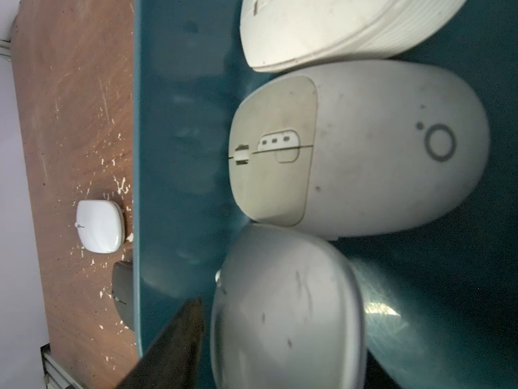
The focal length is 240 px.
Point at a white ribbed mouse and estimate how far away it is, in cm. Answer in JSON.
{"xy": [337, 16], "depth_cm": 8.4}
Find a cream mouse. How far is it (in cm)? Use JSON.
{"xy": [373, 148], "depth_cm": 7.4}
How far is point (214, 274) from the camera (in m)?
0.144
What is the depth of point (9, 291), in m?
0.538
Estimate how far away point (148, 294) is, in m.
0.114
